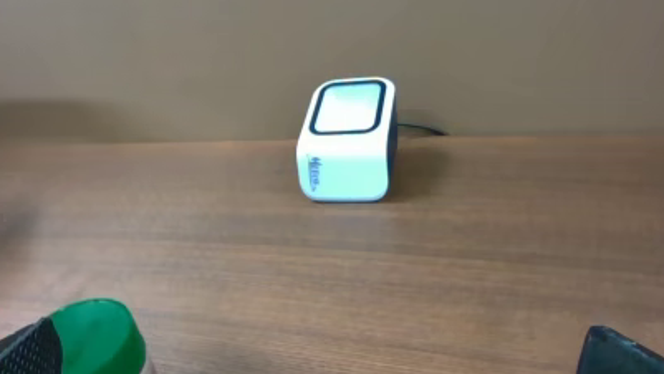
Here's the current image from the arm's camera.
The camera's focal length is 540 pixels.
**What distance is point (332, 2) from the camera at, in cm?**
59.3

**Identify the one closer to the camera: point (459, 278) or point (363, 28).**
point (459, 278)

**Who is nearer to the camera, point (562, 48) or point (562, 219)?**
point (562, 219)

**Need depth of point (17, 80) from the camera. Report lengths in cm.**
78.8

**Need depth of point (646, 179) from the camera. Report lengths in cm.**
48.3

**Not the pixel distance, the real one: how far is point (562, 219) from point (562, 48), in cm?**
20.4

**Not the pixel distance, the real one: how far is point (646, 179) from point (363, 28), in cm?**
32.1

